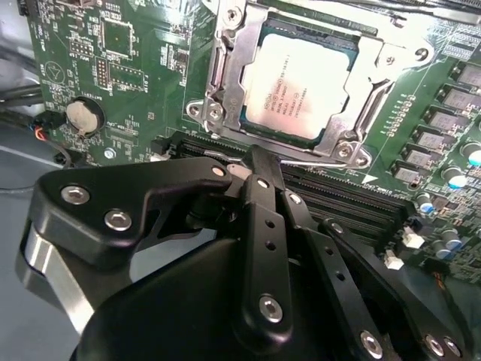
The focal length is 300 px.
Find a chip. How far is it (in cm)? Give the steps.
Pixel: (294, 93)
Edges: (246, 74), (346, 100)
Span in the image = √((346 − 246)² + (100 − 74)²) = 103 px
True span ≈ 4.9 cm
Depth = focal length × true span / span in the image = 300 × 4.9 / 103 = 14.3 cm
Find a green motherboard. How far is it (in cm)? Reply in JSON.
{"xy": [132, 56], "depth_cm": 15.5}
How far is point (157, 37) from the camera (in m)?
0.147
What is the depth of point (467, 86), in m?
0.129
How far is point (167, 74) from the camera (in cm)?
15.7
